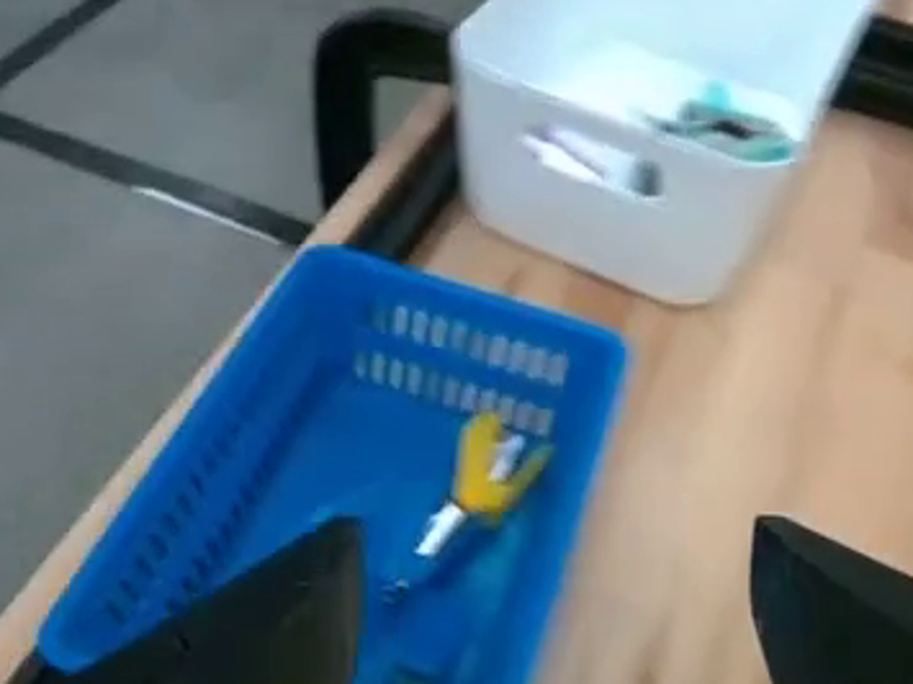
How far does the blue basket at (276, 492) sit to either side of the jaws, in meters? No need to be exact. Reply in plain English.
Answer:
The lateral move that lines the hand up with the blue basket at (276, 492) is 0.08m to the left.
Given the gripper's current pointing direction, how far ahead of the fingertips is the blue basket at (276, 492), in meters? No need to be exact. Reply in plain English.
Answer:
In the gripper's forward direction, the gap from the tips to the blue basket at (276, 492) measures 0.16m.
